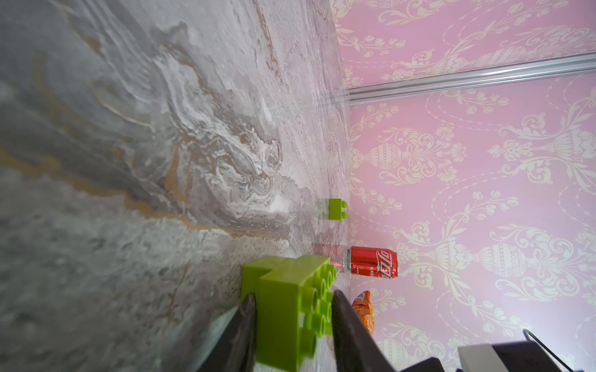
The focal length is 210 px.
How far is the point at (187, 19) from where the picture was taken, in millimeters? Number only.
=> 83
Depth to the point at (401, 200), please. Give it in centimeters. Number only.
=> 65.1
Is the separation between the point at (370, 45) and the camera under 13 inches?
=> no
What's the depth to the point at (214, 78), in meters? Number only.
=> 0.096
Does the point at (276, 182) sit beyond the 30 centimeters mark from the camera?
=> no
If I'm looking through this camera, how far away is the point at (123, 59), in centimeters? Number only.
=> 6.1
